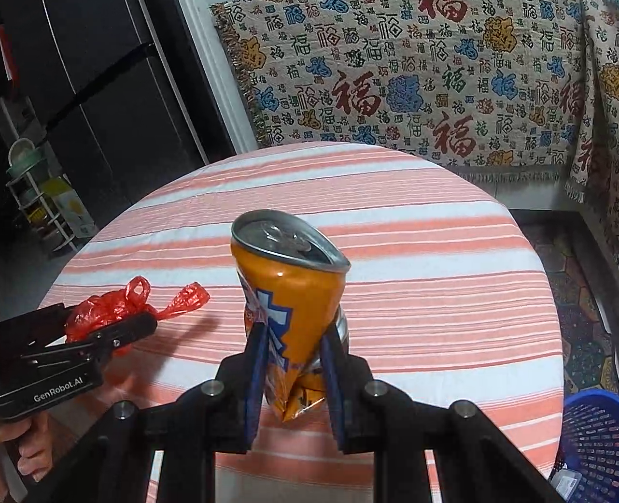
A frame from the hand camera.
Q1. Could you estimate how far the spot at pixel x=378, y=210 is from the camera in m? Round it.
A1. 0.31 meters.

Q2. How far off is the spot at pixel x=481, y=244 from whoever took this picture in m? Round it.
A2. 0.24 meters.

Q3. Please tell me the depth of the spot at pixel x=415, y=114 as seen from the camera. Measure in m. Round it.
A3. 0.62 meters.

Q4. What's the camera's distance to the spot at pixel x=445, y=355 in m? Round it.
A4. 0.18 meters.

